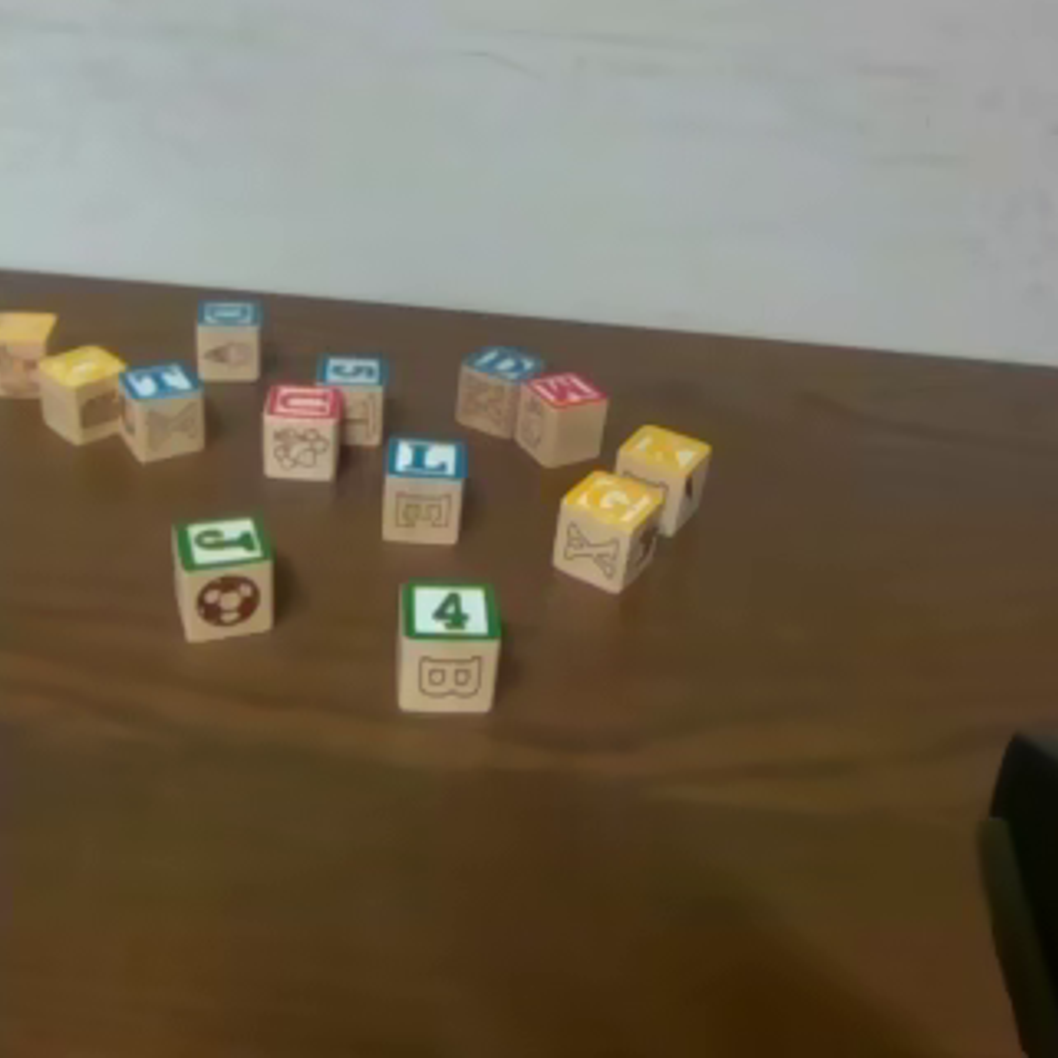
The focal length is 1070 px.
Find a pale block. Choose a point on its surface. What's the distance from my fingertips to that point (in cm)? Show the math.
Where the fingertips would meet: at (422, 853), depth ~ 9.5 cm
Pale block: at (667, 459), depth ~ 43.1 cm
Forward = object depth - fingertip depth = 43.1 - 9.5 = 33.6 cm
Right of the fingertips ~ 9.8 cm
Down from the fingertips ~ -3.5 cm
Straight-line distance = sqrt(forward**2 + right**2 + down**2) = sqrt(33.6**2 + 9.8**2 + (-3.5)**2) = 35.2 cm
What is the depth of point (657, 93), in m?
0.555
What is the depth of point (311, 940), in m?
0.270
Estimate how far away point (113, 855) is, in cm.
28.9
